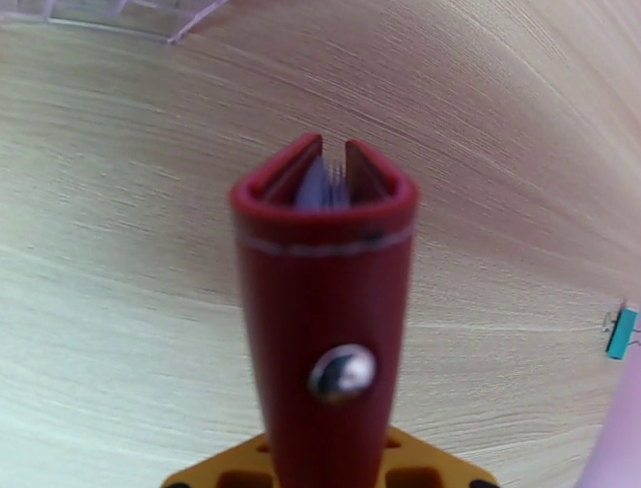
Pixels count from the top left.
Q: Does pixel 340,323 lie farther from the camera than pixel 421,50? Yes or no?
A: No
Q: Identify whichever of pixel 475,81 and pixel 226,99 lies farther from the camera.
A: Pixel 475,81
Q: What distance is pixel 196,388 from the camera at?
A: 16.5 cm
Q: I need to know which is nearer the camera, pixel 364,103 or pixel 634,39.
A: Pixel 364,103
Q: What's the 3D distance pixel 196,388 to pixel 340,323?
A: 14.4 cm
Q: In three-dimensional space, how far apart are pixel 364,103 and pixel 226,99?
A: 6.5 cm
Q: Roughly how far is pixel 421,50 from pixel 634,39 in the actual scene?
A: 38.0 cm
